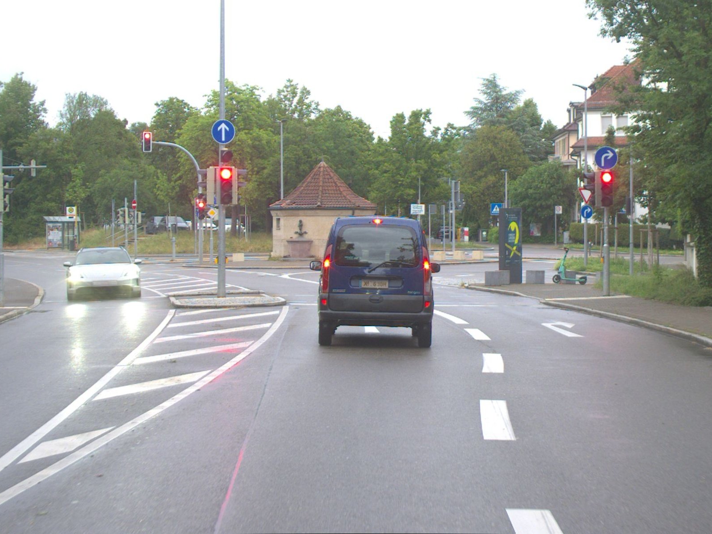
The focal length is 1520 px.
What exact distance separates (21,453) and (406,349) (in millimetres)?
10202

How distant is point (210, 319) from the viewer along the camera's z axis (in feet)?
93.2

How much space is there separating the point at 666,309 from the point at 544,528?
922 inches

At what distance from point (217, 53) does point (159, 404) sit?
2421cm

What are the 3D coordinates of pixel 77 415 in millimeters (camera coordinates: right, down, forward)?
(-2426, 1286, 13272)

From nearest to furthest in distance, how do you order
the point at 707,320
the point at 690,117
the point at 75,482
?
1. the point at 75,482
2. the point at 707,320
3. the point at 690,117

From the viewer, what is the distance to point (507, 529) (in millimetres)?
8013

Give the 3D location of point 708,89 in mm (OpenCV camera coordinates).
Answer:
(7130, -3572, 30779)

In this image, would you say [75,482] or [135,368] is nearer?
[75,482]

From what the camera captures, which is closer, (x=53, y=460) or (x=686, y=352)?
(x=53, y=460)

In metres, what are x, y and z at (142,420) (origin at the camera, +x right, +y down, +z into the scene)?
(-1.79, 1.28, 12.79)

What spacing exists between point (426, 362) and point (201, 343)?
4.56m

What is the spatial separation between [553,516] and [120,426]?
5.01 m

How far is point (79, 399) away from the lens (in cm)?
1495

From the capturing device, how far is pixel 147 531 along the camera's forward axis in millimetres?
8040

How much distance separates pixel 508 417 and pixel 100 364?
7.09m

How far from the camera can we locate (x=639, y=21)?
106 ft

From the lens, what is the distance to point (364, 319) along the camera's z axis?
20.8 metres

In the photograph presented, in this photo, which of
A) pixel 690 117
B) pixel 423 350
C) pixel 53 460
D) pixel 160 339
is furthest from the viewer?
pixel 690 117

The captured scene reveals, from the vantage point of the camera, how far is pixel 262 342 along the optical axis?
21.9 metres

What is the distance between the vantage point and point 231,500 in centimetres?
890

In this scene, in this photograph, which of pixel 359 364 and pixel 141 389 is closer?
pixel 141 389

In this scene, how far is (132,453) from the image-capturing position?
10.8 m
